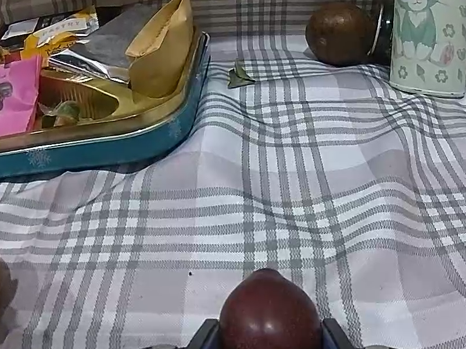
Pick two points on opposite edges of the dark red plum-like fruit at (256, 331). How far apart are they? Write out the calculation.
Real size: about 3.1 cm
Endpoints: (220, 331), (320, 331)
Apparent size = 320 - 220 = 100 px
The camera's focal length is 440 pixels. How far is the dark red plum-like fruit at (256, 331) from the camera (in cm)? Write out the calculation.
Distance from the camera = focal length * real size / apparent size = 440 * 3.1 / 100 = 13.6 cm
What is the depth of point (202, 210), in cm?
21.6
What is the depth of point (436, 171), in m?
0.248
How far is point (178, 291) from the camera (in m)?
0.186
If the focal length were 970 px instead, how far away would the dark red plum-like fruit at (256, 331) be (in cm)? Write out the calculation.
Distance from the camera = focal length * real size / apparent size = 970 * 3.1 / 100 = 30.1 cm
